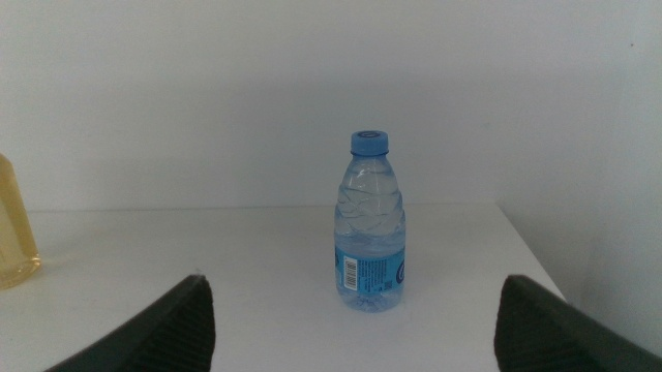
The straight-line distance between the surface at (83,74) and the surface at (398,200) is 17.0 inches.
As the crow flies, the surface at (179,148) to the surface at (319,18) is 9.7 inches.
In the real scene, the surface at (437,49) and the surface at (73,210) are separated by 21.0 inches, point to point.
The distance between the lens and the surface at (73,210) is 25.9 inches.
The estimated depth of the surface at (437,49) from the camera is 21.9 inches.
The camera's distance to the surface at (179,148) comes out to 24.2 inches.
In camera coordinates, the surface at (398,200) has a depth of 15.9 inches.
